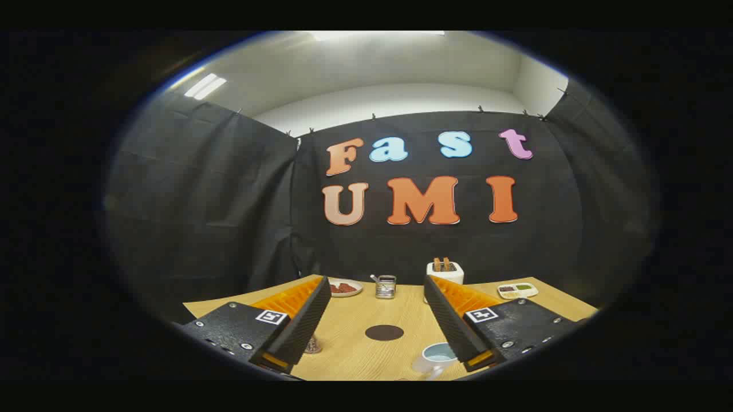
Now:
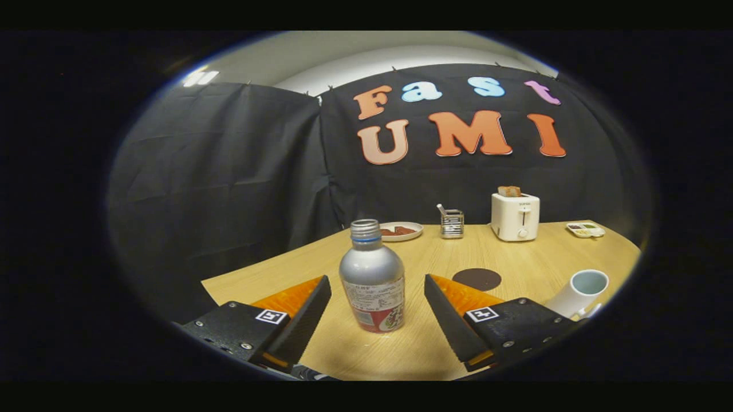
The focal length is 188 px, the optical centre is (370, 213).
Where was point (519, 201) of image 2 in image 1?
[446, 278]
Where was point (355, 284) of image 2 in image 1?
hidden
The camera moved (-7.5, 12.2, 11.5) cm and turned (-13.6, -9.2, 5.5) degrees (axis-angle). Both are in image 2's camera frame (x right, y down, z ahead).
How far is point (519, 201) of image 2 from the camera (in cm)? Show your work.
Match in image 1: (446, 278)
Lens distortion: too large to triangulate
Depth ≈ 40.8 cm
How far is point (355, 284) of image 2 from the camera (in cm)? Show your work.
Match in image 1: hidden, so can't triangulate
Depth ≈ 18.7 cm
